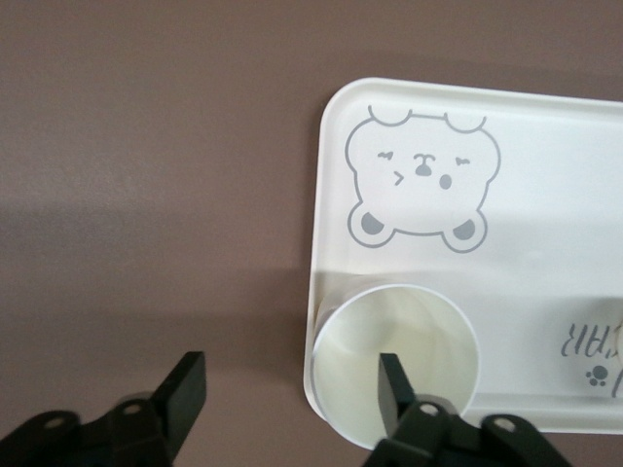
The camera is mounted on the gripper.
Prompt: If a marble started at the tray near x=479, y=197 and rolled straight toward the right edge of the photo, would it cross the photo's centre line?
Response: No

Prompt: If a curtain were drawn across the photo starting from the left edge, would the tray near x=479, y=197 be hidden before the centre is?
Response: No

